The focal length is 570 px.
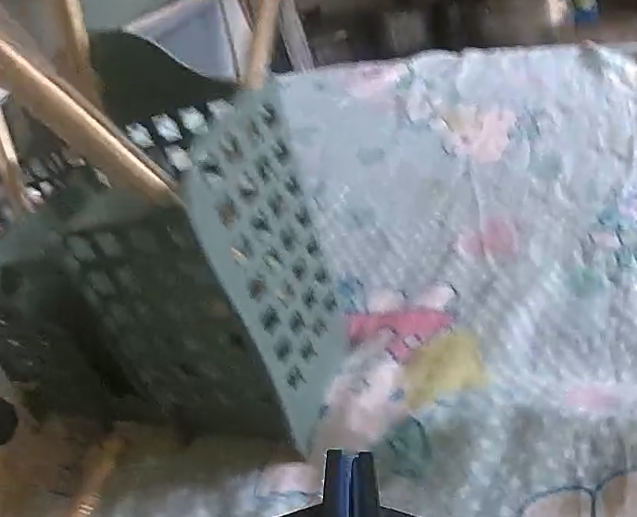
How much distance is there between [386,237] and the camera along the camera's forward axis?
30.4 cm

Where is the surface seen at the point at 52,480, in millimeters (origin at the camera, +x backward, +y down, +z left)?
(-229, 99, 125)

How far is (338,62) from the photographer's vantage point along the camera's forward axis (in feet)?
3.340

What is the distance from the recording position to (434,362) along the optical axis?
217 millimetres

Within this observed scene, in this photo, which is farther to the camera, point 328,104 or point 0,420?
point 328,104

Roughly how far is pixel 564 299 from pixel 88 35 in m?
0.230

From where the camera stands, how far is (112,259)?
0.177m

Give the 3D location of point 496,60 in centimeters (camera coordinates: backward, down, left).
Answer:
(-50.4, -19.3, -16.6)

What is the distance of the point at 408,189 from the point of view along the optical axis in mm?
340

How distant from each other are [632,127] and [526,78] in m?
0.136

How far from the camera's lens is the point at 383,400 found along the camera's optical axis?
0.206 meters

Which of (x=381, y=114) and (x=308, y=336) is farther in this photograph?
(x=381, y=114)

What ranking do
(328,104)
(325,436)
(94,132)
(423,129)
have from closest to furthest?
(94,132) < (325,436) < (423,129) < (328,104)

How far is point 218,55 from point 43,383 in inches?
25.26

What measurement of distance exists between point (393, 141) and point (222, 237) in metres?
0.267

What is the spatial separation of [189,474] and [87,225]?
4.19 inches

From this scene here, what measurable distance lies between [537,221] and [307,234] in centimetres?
13.1

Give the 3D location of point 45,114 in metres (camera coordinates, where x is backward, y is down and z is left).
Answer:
(-0.122, -0.036, 0.065)

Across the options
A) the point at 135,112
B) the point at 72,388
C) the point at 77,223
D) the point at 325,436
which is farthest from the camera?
the point at 72,388

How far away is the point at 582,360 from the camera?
0.638 feet

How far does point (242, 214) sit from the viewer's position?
175 mm

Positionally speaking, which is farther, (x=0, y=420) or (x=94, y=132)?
(x=0, y=420)

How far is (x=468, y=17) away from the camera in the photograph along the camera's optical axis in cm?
90.5
